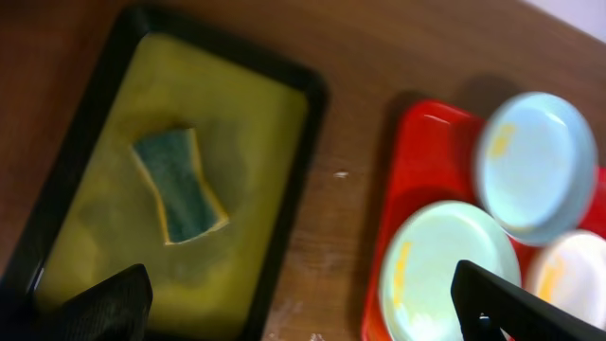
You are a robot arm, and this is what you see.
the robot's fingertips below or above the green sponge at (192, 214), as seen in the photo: Below.
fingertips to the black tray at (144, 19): 27 cm.
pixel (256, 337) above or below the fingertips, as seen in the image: Below.
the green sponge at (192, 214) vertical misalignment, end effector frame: Down: 7 cm.
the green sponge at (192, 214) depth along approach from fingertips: 14 cm.
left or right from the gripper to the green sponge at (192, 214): Left.
